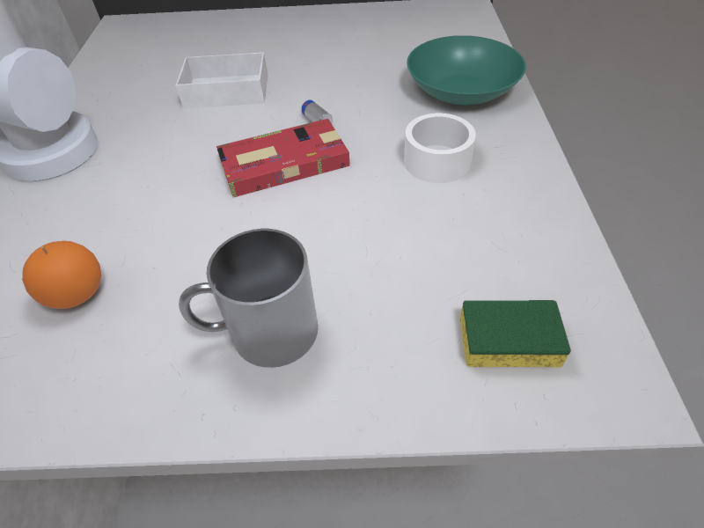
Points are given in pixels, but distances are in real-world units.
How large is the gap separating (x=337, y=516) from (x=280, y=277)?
0.906 meters

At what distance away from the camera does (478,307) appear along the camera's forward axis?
50.5 centimetres

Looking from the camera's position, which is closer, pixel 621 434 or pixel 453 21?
pixel 621 434

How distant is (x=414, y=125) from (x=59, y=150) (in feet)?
1.624

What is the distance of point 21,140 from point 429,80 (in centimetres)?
61.6

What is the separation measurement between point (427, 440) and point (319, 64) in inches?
27.42

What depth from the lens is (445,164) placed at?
653 mm

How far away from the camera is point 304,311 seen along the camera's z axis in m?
0.469

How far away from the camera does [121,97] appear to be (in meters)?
0.854

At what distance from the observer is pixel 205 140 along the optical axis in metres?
0.763

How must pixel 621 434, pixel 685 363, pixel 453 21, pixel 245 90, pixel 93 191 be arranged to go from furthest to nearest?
pixel 685 363, pixel 453 21, pixel 245 90, pixel 93 191, pixel 621 434

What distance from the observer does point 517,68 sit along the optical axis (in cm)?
79.7

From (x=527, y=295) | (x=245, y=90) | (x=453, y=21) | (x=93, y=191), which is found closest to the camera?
(x=527, y=295)

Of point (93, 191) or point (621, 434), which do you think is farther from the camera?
point (93, 191)

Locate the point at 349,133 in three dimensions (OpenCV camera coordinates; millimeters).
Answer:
(-3, -198, 760)

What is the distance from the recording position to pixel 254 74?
0.879 metres

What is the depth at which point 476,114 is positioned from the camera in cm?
77.9

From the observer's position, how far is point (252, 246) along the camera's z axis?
1.623 ft

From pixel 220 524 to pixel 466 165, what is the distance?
104.7cm

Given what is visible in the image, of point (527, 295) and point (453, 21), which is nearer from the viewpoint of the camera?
point (527, 295)

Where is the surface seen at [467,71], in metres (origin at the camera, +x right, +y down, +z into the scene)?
(0.197, -0.327, 0.853)

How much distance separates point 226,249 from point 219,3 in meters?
0.810

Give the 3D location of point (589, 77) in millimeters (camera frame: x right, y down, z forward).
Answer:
(1164, -913, 2460)
